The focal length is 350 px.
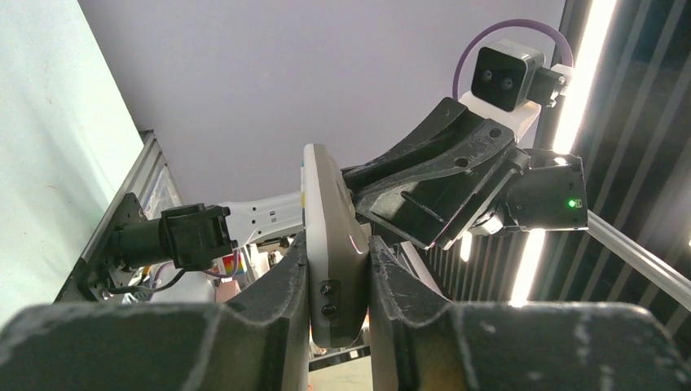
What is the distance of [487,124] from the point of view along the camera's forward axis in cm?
24.3

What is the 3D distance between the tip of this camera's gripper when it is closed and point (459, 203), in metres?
0.126

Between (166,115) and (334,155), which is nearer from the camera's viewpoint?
(166,115)

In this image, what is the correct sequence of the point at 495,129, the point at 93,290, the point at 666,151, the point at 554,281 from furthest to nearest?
the point at 554,281
the point at 666,151
the point at 93,290
the point at 495,129

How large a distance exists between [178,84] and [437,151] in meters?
0.592

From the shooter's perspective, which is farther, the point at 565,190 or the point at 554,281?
the point at 554,281

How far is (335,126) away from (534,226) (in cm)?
55.4

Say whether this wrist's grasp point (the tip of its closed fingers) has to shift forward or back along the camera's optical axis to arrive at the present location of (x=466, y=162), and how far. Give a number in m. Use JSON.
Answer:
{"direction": "forward", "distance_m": 0.085}

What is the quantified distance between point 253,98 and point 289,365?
0.701m

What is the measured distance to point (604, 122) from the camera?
1.931 m

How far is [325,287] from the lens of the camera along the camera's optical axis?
111 mm

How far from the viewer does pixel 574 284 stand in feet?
7.865

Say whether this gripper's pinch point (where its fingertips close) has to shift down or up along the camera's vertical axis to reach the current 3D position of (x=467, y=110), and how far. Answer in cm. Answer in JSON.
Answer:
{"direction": "up", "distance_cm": 8.2}

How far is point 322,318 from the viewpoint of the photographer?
0.373 ft

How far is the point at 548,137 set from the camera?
2339 mm

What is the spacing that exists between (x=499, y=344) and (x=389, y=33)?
76.2 centimetres

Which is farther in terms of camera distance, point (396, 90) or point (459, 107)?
point (396, 90)

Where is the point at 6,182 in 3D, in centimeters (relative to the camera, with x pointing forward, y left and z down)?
(31.9, 31.4, -1.2)

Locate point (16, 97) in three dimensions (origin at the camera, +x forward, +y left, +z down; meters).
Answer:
(0.356, 0.339, -0.101)

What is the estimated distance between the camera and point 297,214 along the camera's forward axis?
525mm

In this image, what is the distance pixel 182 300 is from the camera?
679mm

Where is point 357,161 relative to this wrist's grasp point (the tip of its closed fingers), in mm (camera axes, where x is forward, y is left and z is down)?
(700, -24, -102)

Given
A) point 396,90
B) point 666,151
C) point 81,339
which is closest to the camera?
point 81,339

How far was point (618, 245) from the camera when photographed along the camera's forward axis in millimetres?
741

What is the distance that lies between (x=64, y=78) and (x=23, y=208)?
8.01 inches

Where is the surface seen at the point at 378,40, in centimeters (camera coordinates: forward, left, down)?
(71.2, -6.2, -31.7)

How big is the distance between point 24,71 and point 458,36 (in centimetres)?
72.5
